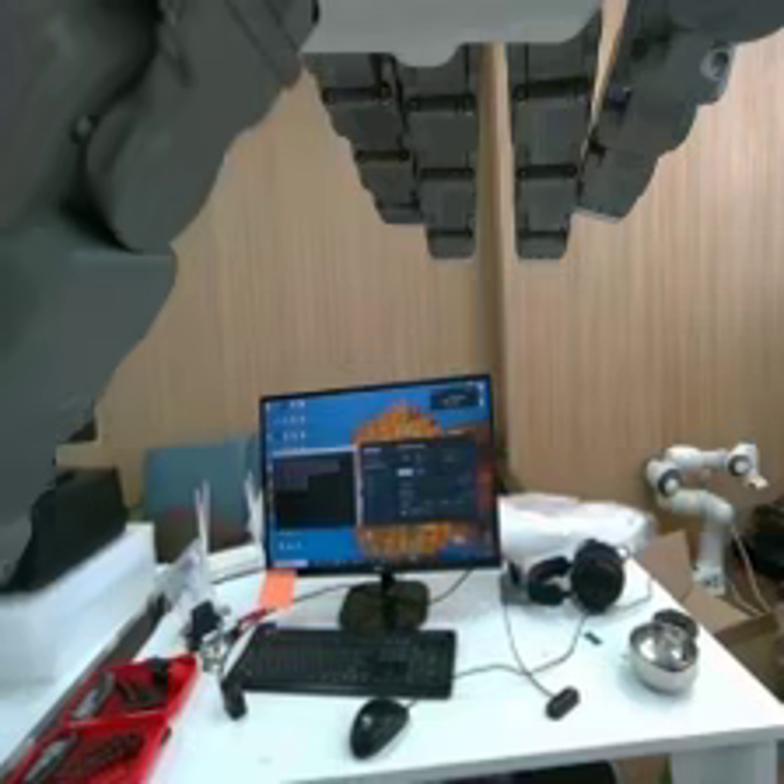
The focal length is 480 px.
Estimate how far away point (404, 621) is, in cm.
104.3
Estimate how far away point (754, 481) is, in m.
2.409
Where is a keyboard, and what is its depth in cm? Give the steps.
Position in the image: (344, 663)
Edges: (240, 657), (453, 665)
Size in pixels = √((453 − 240)² + (665 − 657)²) = 213 px
True size ≈ 43.7 cm
Distance = focal length × true size ÷ size in pixels = 480 × 43.7 ÷ 213 = 98.5 cm
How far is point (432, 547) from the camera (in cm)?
107.1
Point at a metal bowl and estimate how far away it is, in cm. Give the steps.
Position in the image: (666, 649)
Edges: (631, 658), (698, 658)
Size in pixels = 698 − 631 = 67 px
True size ≈ 10.7 cm
Distance = focal length × true size ÷ size in pixels = 480 × 10.7 ÷ 67 = 76.7 cm
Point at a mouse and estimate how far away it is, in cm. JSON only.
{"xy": [379, 726], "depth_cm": 76.1}
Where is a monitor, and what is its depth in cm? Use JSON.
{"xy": [376, 474], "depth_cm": 109.5}
